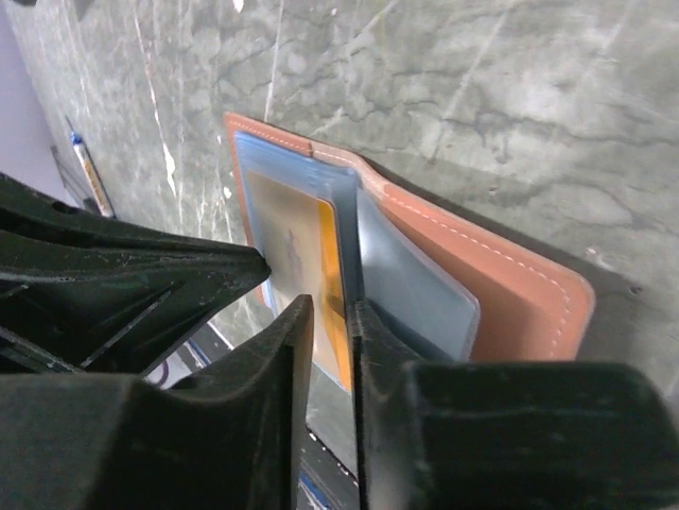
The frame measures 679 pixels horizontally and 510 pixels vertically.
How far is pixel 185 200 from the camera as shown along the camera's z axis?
10.97 inches

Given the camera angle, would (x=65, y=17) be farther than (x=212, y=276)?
Yes

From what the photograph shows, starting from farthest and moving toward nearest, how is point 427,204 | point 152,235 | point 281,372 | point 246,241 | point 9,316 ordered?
point 246,241, point 152,235, point 9,316, point 427,204, point 281,372

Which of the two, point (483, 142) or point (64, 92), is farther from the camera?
point (64, 92)

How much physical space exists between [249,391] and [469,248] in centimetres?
6.7

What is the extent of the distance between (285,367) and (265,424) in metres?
0.021

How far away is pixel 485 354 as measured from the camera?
11.6cm

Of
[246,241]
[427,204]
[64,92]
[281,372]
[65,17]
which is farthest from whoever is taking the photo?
[64,92]

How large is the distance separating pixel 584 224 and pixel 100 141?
0.449m

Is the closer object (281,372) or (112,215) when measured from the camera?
(281,372)

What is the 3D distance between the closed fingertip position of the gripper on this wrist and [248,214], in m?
0.073

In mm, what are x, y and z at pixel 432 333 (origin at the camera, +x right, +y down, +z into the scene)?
(25, 24, 122)

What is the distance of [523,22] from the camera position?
3.34 inches

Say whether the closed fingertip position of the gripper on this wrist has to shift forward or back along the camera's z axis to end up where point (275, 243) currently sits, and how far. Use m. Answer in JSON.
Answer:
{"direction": "forward", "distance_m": 0.034}

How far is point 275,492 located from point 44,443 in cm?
5.6

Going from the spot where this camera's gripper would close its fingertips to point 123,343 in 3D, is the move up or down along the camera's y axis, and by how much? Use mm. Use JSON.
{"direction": "down", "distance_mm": 21}

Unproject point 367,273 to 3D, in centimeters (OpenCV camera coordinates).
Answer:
(0.7, 0.7, 14.0)

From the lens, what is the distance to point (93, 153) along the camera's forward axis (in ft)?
1.482

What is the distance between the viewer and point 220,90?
0.626ft

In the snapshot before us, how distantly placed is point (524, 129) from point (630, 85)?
21 mm

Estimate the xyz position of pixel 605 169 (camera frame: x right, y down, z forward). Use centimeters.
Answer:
(5.2, -1.7, 8.3)

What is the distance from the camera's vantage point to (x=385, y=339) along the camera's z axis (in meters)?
0.100

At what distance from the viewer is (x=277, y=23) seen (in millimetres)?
144

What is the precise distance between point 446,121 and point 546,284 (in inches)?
1.85

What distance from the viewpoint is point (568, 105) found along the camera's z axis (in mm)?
84

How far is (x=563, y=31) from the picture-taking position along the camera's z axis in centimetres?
8.0

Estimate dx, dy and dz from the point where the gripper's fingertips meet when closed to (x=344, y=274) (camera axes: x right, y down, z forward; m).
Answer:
(0.002, -0.009, 0.000)
